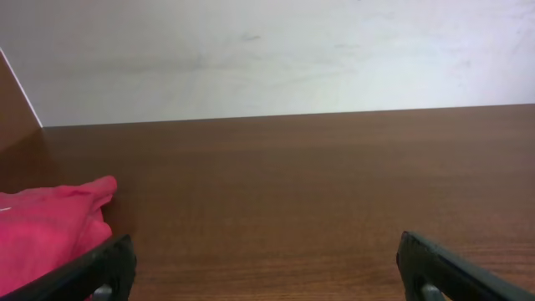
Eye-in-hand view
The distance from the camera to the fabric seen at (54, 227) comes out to 10.6 inches.
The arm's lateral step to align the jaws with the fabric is 8.5 inches to the left.
